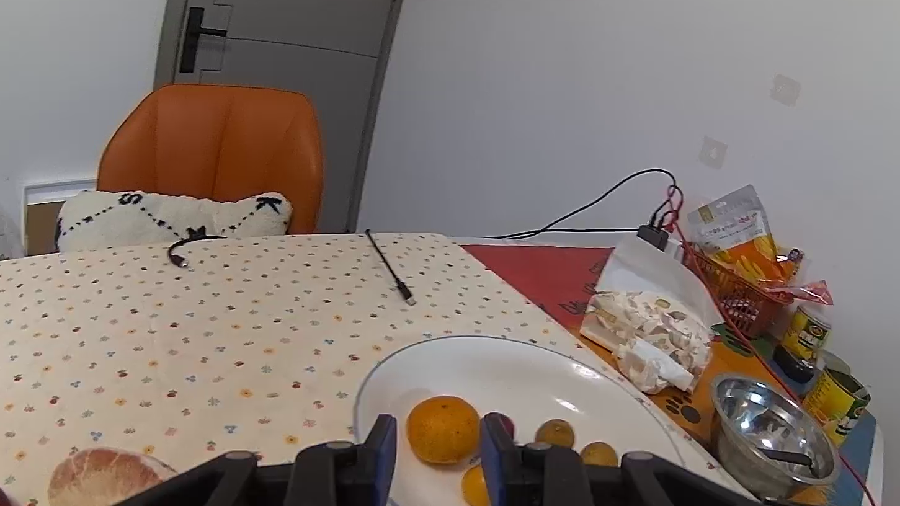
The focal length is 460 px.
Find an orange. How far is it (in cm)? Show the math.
Pixel: (443, 430)
Opposite edges: (442, 395), (442, 466)
Size in the image = 466 − 395 = 71 px
Physical size ≈ 4.0 cm
Distance from the camera = focal length × physical size / size in the image = 460 × 4.0 / 71 = 25.9 cm
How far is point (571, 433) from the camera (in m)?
0.28
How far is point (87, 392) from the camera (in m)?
0.24
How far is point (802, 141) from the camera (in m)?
0.58
